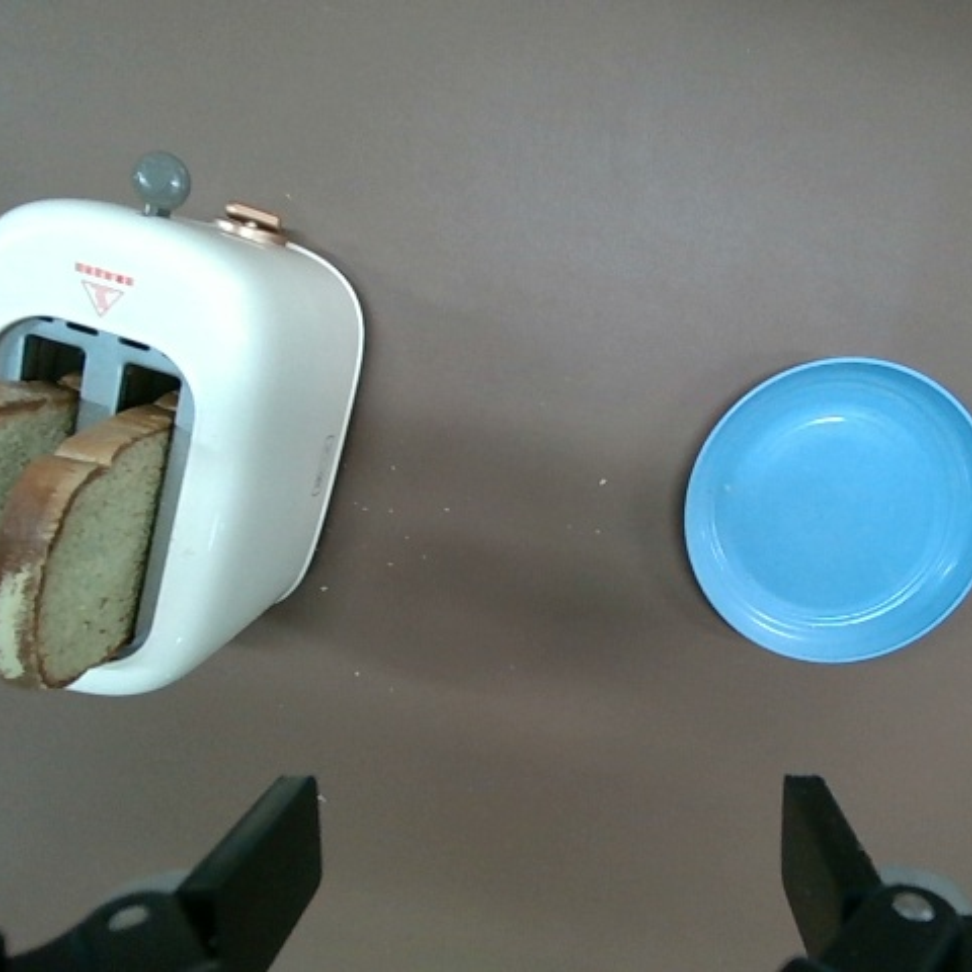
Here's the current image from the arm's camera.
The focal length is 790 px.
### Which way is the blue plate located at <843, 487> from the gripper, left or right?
Right.

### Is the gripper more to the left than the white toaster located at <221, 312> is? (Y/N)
N.

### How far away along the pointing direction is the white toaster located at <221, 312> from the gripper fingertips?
17.9 cm.

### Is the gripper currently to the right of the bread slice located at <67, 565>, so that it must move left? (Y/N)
Y.

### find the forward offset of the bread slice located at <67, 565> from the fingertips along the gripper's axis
13.3 cm.

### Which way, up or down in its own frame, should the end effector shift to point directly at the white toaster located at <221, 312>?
Up.

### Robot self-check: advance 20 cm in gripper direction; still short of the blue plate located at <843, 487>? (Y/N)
Y.

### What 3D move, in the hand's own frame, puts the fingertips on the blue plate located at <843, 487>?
Right by 16.6 cm / up by 3.6 cm / forward by 35.3 cm.

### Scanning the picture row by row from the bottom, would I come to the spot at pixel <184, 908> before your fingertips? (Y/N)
Y.

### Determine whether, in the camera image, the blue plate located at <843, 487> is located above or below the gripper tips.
Above.

